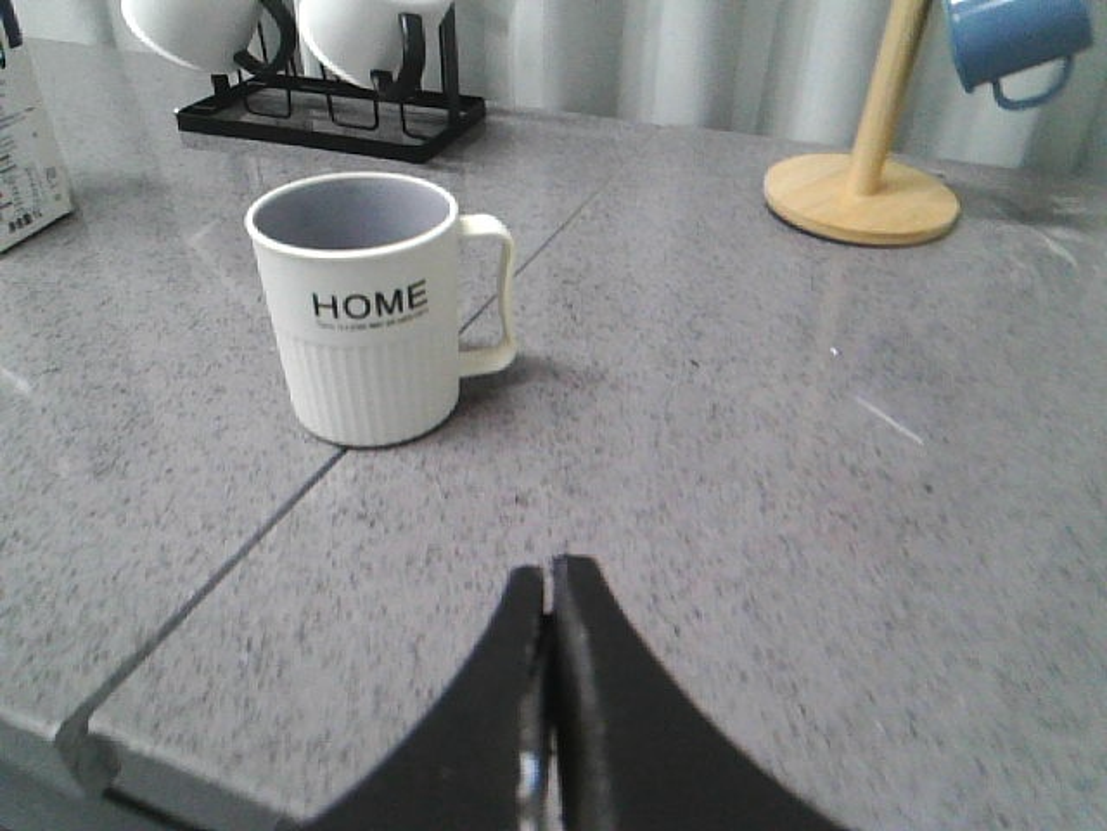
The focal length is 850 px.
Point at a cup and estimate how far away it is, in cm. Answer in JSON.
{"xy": [332, 276], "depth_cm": 31.7}
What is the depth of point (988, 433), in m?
0.384
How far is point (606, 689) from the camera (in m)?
0.081
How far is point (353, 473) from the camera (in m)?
0.361
